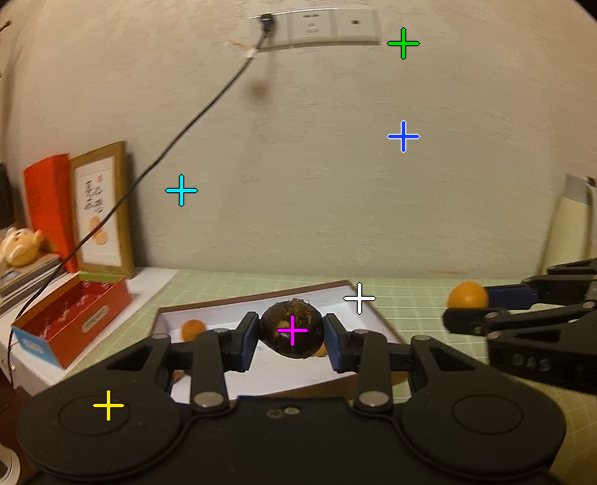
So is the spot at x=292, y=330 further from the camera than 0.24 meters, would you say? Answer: no
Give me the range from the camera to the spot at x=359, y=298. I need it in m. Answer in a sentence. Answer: The spot at x=359, y=298 lies at roughly 0.438 meters from the camera.
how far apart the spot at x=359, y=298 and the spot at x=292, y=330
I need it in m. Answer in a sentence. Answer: The spot at x=359, y=298 and the spot at x=292, y=330 are 0.321 meters apart.
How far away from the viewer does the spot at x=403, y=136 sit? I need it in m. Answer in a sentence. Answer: The camera sees the spot at x=403, y=136 at a depth of 0.496 meters.
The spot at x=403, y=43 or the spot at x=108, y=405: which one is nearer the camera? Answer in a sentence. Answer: Of the spot at x=108, y=405 and the spot at x=403, y=43, the one nearer the lens is the spot at x=108, y=405.
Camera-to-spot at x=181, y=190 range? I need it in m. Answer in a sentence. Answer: Looking through the camera, the spot at x=181, y=190 is about 0.615 meters away.
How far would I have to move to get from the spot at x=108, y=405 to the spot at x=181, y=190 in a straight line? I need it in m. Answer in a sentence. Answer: Taking depth into account, the spot at x=108, y=405 and the spot at x=181, y=190 are 0.634 meters apart.
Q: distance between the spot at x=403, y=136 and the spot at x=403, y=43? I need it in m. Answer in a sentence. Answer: Measured point to point, the spot at x=403, y=136 and the spot at x=403, y=43 are 0.201 meters apart.
